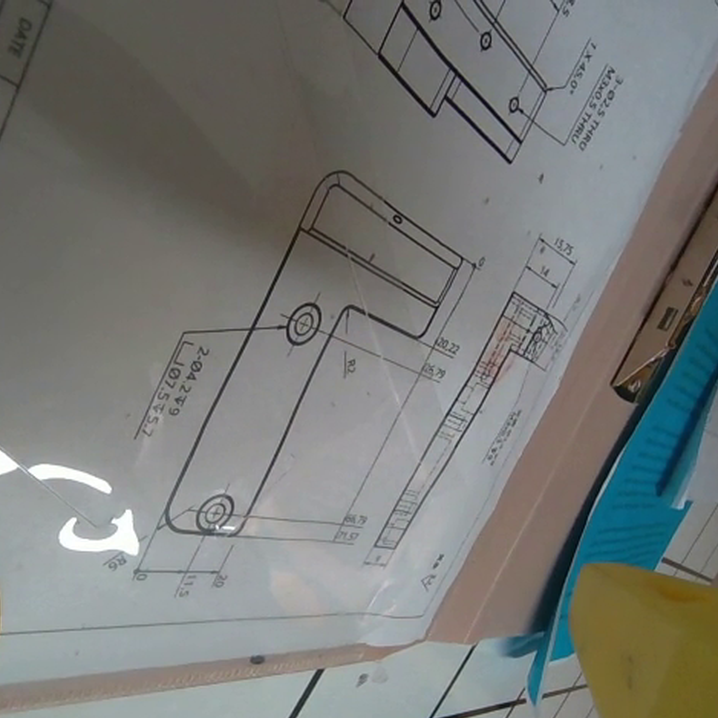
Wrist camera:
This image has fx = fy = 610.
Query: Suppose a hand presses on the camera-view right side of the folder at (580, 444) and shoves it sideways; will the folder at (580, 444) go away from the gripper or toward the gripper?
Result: toward the gripper
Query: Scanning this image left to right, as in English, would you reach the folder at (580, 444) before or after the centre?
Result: after
